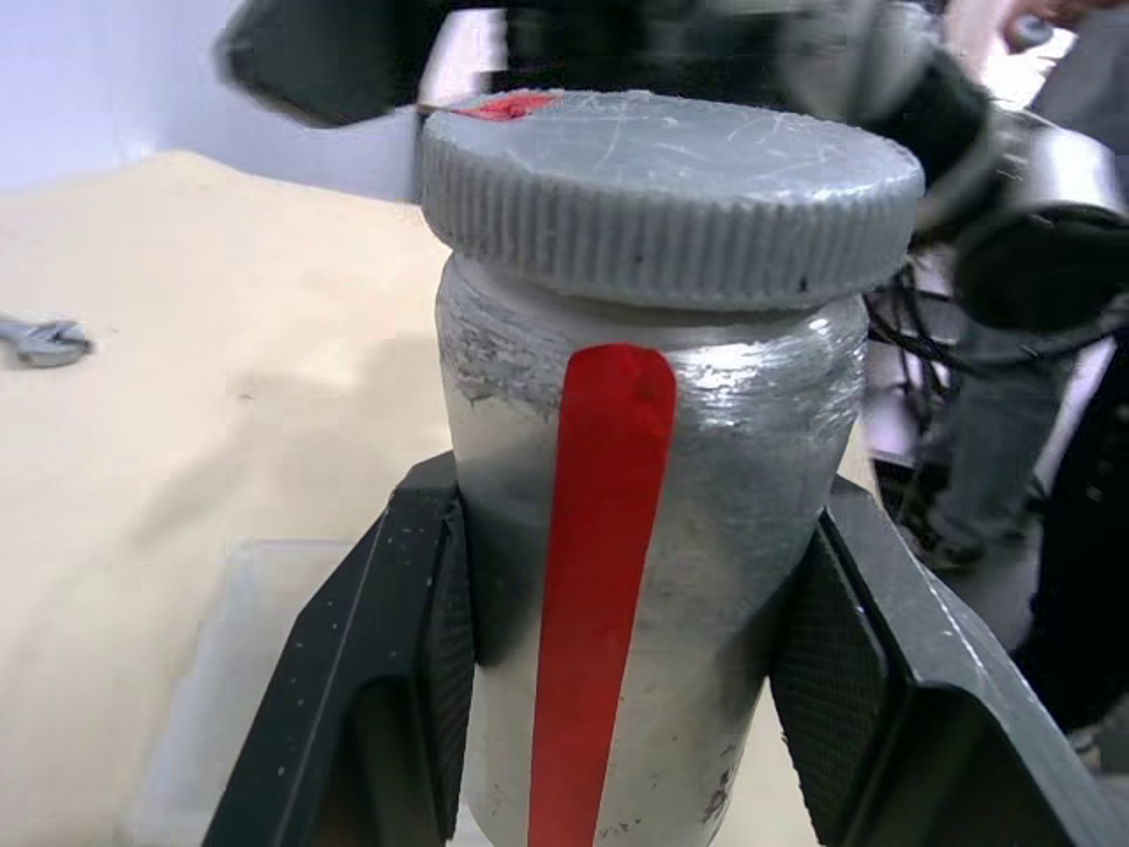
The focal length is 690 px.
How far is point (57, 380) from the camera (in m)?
0.408
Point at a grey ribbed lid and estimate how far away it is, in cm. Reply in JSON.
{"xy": [637, 198], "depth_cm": 5.4}
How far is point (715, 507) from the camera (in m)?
0.063
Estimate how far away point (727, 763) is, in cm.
9.0
